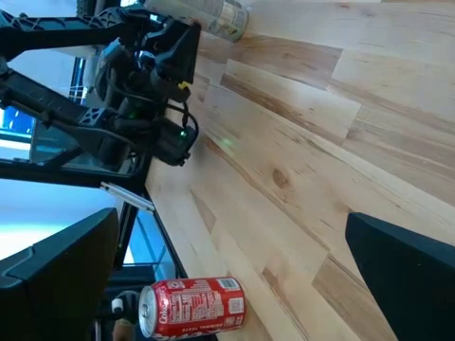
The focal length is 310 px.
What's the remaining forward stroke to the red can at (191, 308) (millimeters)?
approx. 174 mm
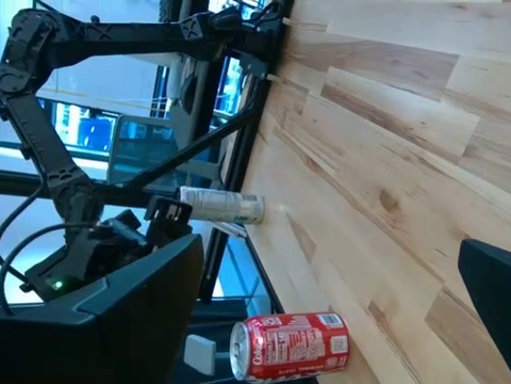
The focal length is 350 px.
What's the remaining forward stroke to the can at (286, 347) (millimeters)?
approx. 174 mm
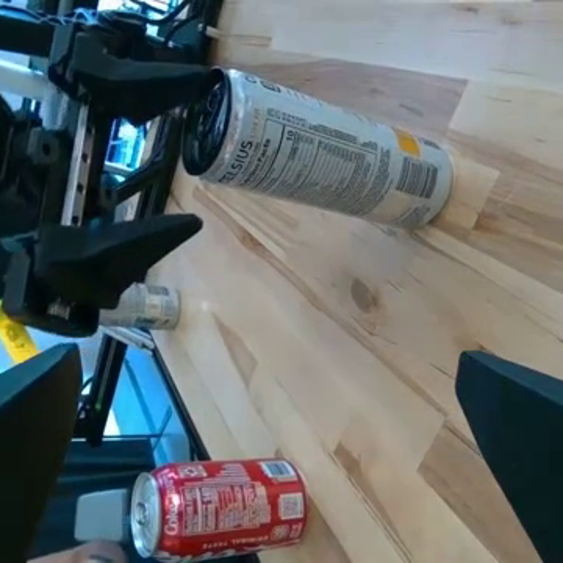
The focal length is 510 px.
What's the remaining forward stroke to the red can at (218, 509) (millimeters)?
approx. 175 mm
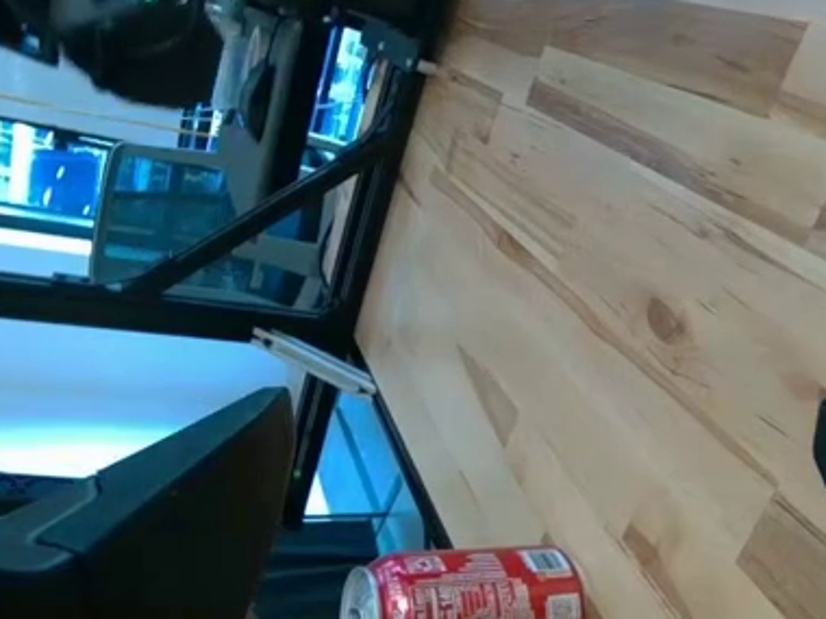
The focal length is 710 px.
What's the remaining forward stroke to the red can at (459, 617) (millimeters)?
approx. 174 mm
